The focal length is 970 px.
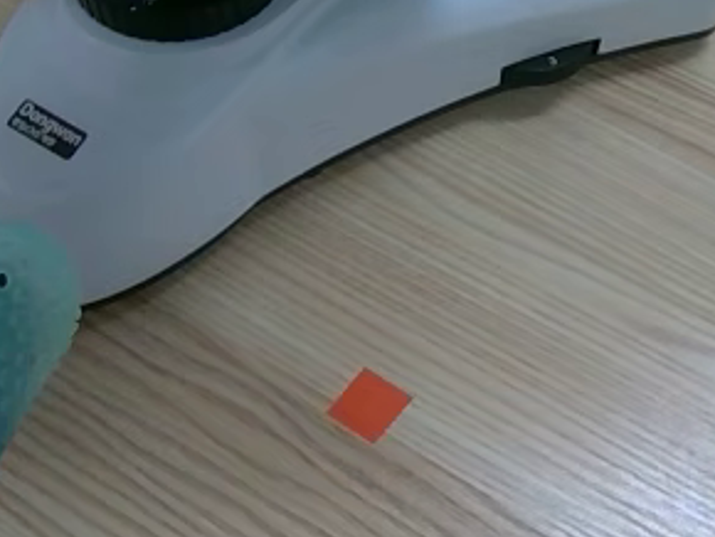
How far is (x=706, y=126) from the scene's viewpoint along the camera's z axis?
1.195ft

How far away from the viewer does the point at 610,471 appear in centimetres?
28.8

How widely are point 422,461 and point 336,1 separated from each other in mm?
146

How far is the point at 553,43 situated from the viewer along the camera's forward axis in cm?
35.7

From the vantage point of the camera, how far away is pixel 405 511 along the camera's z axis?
285mm

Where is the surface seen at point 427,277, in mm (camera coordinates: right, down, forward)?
(25, 3, 329)

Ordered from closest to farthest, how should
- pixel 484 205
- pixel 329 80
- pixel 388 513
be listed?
pixel 388 513
pixel 329 80
pixel 484 205

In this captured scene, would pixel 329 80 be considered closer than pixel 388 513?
No

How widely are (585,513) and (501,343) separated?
6.2 centimetres

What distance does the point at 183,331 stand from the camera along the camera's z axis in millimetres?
321

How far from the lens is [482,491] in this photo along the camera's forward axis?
0.941ft

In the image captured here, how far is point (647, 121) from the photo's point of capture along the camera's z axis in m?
0.366

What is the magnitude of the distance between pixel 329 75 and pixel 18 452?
146 mm

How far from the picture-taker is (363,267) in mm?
332

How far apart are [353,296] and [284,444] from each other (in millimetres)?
56

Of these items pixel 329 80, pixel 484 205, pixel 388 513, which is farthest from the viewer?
pixel 484 205

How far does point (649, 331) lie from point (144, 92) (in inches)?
6.88

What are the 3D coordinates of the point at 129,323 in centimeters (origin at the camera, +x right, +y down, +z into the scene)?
(-7.1, 1.8, 32.3)

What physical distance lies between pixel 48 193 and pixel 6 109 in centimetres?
3.0

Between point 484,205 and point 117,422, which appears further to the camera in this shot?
point 484,205

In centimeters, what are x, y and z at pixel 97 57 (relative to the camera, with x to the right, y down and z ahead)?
(-7.3, -6.1, 29.3)

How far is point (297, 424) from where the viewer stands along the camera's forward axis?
0.302 meters

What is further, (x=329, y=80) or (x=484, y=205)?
(x=484, y=205)
